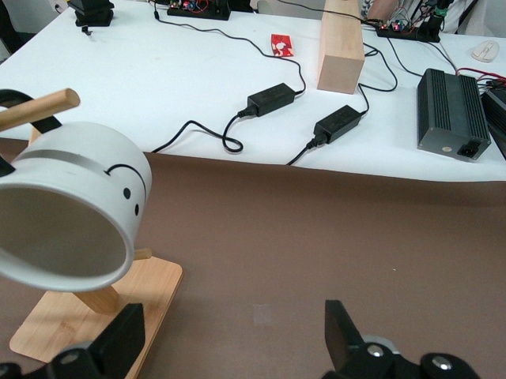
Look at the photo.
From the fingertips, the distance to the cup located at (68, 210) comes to 152 millimetres.
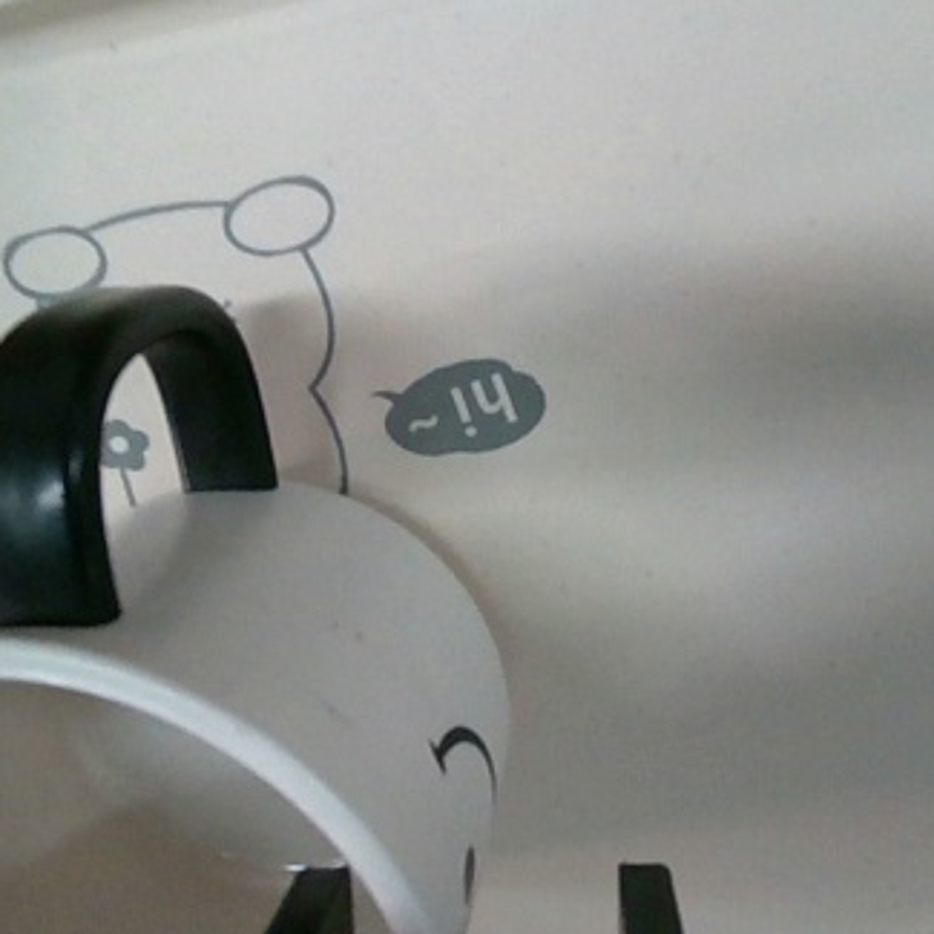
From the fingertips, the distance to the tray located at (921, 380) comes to 113 millimetres.
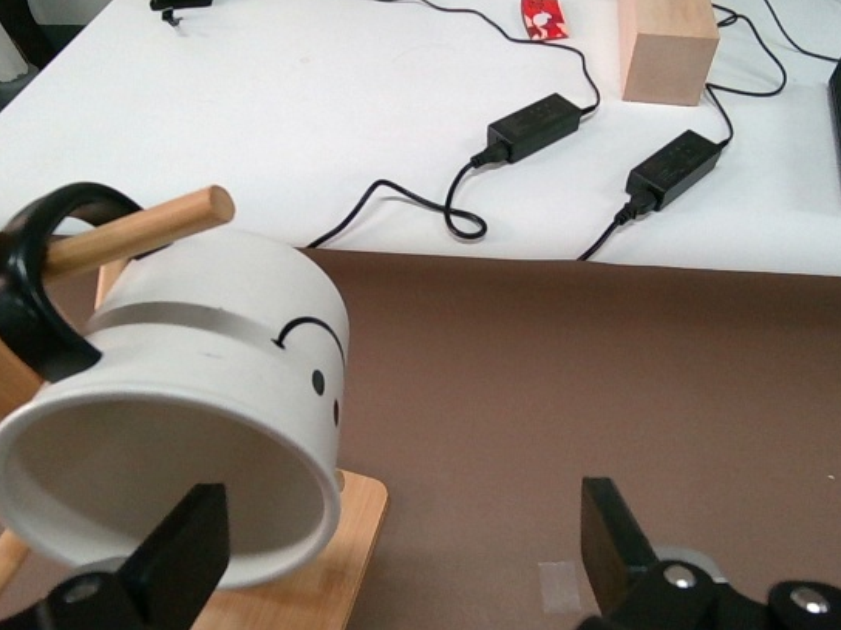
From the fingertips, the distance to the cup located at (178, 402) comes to 65 millimetres.
